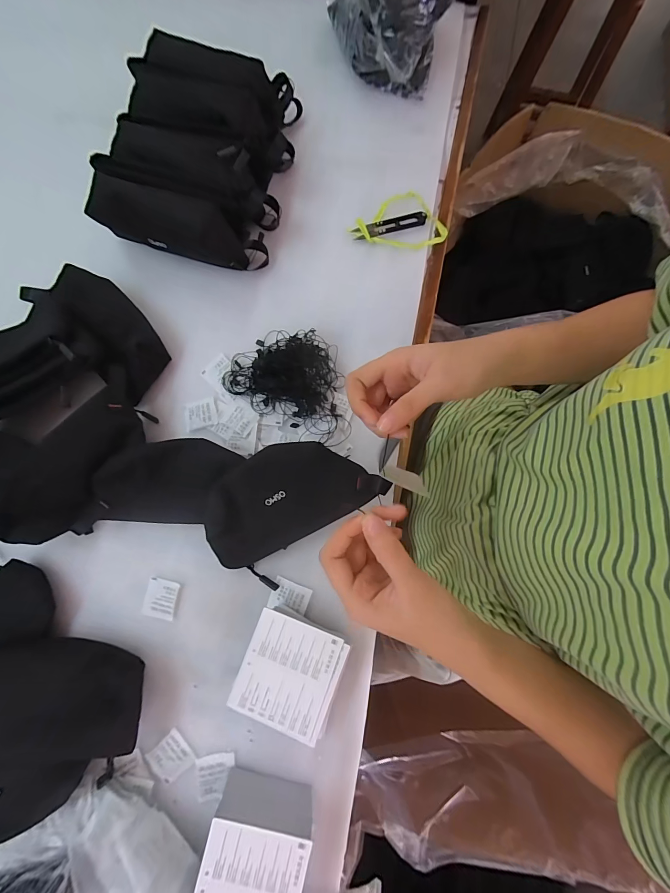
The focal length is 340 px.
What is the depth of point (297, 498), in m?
0.330
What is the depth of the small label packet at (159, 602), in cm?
39.2
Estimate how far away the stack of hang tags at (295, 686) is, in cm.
36.3
